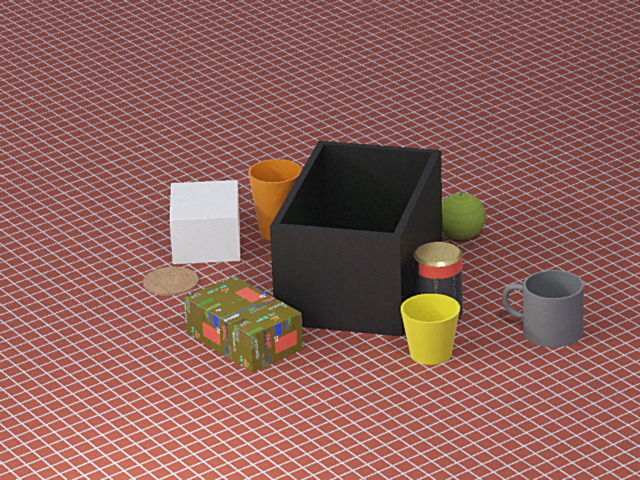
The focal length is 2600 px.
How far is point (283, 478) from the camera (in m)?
3.605
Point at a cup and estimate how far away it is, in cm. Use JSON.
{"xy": [271, 189], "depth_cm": 416.9}
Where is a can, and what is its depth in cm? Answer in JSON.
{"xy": [439, 271], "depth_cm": 391.2}
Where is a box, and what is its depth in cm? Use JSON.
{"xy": [205, 222], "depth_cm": 413.4}
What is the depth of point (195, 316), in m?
3.932
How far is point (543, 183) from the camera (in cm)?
437.2
